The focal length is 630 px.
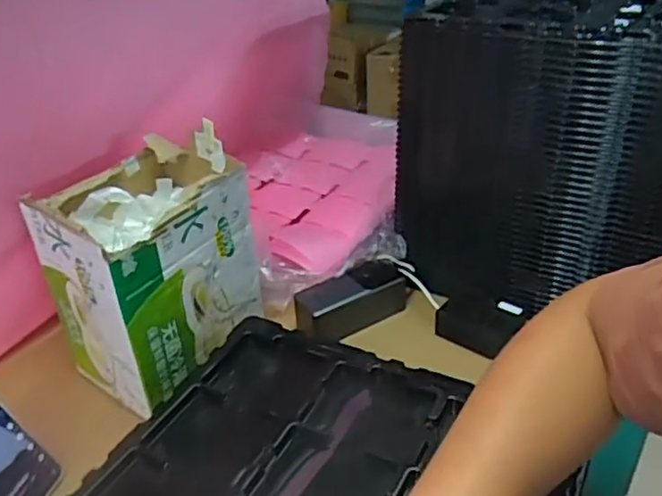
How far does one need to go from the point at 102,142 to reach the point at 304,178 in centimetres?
46.7

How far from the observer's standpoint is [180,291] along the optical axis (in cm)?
61.0

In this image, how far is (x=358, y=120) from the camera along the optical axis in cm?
107.1

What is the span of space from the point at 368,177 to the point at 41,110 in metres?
0.602

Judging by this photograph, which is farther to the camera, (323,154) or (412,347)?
(323,154)

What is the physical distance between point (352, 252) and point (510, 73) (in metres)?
0.304

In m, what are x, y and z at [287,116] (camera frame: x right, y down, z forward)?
(-0.084, -0.251, 1.203)

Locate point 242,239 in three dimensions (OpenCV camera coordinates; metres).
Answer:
(-0.095, -0.009, 0.678)

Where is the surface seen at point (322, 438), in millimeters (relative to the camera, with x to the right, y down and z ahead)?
(-7, 162, 538)

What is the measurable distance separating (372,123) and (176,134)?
39.2 centimetres

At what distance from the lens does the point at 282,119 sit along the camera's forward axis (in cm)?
120.1

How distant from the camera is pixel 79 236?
1.754ft

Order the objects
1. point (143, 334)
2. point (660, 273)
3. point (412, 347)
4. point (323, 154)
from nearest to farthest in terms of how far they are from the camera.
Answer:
point (660, 273), point (143, 334), point (412, 347), point (323, 154)

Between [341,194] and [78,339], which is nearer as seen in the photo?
[78,339]

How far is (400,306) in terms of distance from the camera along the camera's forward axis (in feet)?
2.601

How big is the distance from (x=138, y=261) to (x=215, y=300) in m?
0.133

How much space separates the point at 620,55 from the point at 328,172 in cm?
48.2

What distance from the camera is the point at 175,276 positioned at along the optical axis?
60.0 centimetres

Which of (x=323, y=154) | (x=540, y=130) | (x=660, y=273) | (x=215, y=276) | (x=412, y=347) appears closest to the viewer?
(x=660, y=273)

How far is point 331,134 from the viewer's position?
111.1 cm

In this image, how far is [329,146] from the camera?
1.076m

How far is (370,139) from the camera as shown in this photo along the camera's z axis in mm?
1063

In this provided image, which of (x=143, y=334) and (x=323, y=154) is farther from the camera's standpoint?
(x=323, y=154)
